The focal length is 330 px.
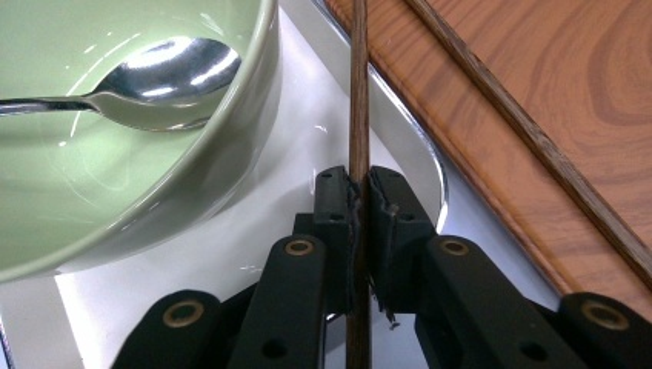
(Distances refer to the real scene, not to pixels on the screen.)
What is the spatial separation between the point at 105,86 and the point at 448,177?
12.1 cm

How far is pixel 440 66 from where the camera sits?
0.126 m

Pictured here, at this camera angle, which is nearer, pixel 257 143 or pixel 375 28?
pixel 257 143

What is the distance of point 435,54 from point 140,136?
117mm

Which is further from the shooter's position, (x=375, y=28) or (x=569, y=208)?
(x=375, y=28)

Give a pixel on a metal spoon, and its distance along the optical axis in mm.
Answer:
(165,73), 113 mm

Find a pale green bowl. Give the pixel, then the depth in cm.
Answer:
[116, 154], 12.7 cm

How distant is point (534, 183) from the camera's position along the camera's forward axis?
111 millimetres

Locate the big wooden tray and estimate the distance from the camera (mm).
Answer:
(554,69), 119 mm

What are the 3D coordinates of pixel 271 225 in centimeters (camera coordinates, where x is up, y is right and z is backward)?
(-1.5, -2.0, -12.2)

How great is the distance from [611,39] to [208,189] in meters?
0.146

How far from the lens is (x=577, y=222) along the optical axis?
0.106 meters

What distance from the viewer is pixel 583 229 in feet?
0.347

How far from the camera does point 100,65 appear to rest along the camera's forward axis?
130mm

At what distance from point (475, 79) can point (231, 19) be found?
91 millimetres

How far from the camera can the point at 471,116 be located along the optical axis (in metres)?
0.119

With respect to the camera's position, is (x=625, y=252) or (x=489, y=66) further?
(x=489, y=66)

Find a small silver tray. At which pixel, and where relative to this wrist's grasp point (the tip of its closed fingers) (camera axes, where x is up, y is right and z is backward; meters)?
(308,139), offset (0.025, -0.016, -0.014)

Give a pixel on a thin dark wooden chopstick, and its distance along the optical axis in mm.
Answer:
(357, 93), 108 mm

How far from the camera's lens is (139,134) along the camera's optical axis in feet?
0.417

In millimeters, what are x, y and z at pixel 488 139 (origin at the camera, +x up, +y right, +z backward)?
(16, 57, -117)

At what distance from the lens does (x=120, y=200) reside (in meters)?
0.121
